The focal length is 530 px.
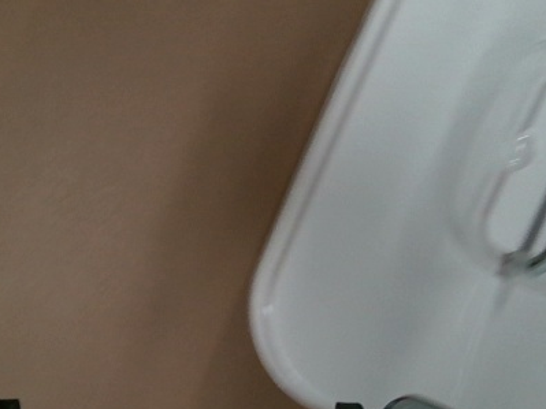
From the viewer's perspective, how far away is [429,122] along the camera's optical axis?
0.288m

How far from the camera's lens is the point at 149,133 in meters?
0.357

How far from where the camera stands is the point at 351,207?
0.281 meters

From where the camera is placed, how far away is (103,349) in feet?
1.164

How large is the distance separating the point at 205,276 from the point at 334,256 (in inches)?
4.54

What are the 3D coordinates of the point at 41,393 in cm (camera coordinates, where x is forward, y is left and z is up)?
(34.7, 15.9, -13.1)

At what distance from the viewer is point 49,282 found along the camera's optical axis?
0.346m

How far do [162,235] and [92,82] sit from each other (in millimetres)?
114

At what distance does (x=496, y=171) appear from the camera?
299 mm

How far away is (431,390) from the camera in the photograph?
0.300m

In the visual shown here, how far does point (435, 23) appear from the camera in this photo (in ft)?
0.926

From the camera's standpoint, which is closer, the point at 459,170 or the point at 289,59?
the point at 459,170

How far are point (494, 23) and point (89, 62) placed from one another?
24.5 cm

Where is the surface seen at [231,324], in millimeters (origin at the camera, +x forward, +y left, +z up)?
(367, 29, -84)

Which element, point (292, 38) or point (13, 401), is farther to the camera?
point (292, 38)

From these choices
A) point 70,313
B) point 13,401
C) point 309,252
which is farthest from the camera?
point 70,313

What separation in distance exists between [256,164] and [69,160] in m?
0.127

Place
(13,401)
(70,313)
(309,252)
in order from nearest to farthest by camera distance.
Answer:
1. (13,401)
2. (309,252)
3. (70,313)

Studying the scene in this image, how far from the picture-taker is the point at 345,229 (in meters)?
0.281

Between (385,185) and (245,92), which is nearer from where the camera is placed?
(385,185)

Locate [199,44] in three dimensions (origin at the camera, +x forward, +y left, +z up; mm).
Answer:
(357, 50, 108)

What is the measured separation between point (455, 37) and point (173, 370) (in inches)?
10.66

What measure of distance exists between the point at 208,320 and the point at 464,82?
0.712 feet
